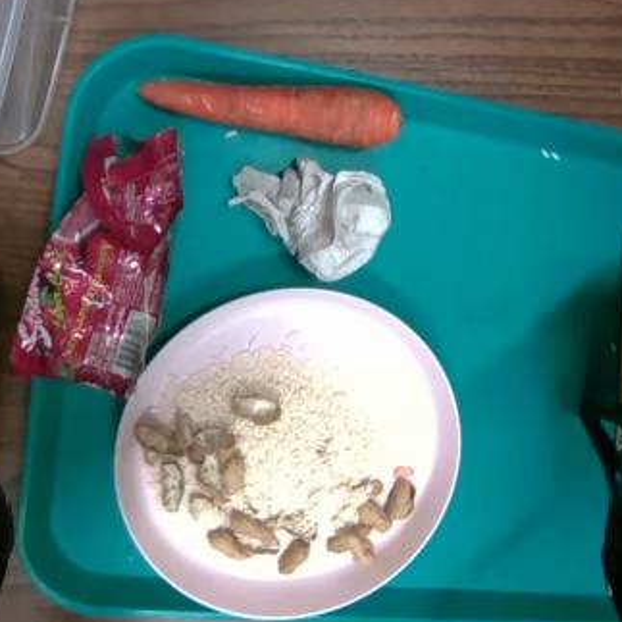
Operator: If the camera were centred on the red wrapper and should pan to centre the carrot, which pan direction would be an error, right or left?
Robot: Left.
Operator: Which sideways nudge to the red wrapper is the risky one with the carrot nearby, left or right from the camera's view?
Robot: Right.
